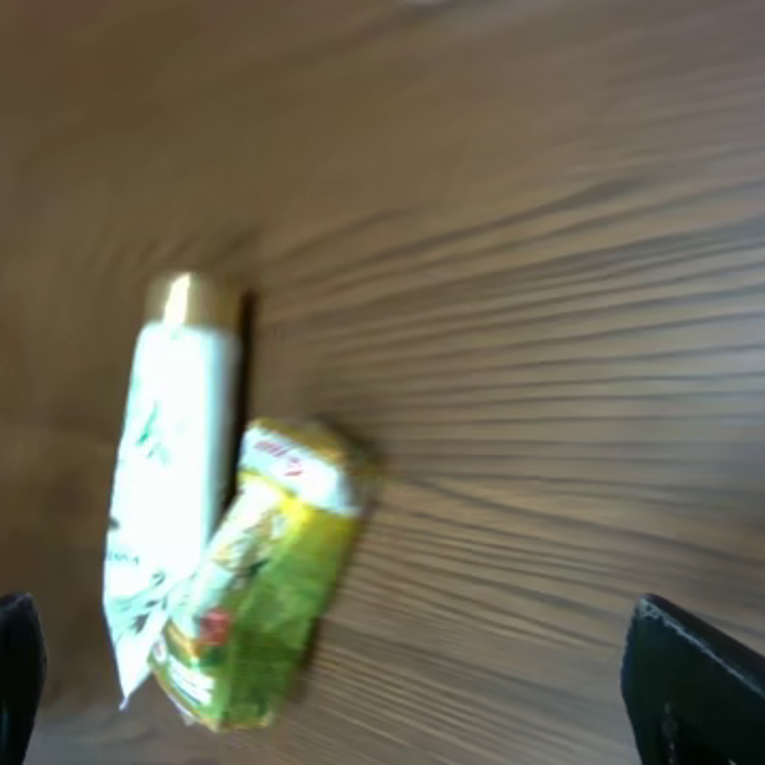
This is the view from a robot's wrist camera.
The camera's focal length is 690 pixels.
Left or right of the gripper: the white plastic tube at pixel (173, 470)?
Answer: left
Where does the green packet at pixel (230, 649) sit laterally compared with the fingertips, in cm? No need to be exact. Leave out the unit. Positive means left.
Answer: 4
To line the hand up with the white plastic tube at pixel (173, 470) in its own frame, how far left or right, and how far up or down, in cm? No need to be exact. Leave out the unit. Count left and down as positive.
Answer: (8, 11)
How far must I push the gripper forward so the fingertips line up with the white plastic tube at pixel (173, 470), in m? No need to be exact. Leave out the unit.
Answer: 0.21
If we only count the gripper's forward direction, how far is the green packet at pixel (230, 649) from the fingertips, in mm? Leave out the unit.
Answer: 141
